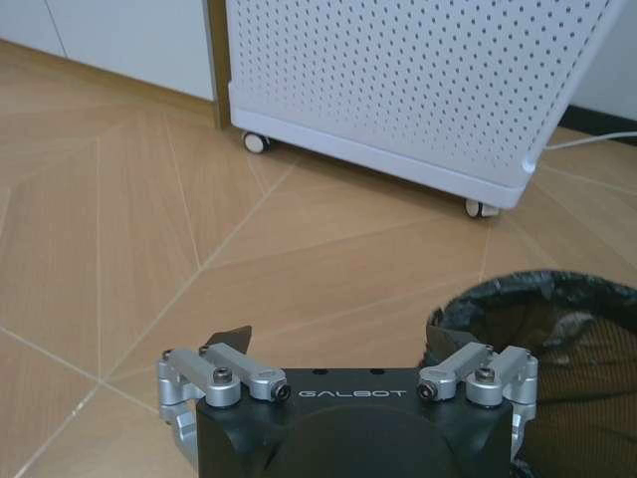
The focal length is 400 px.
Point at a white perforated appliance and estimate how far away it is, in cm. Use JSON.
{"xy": [445, 95], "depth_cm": 58.6}
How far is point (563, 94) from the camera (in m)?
0.532
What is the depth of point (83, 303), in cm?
54.2
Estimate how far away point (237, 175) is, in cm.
76.8
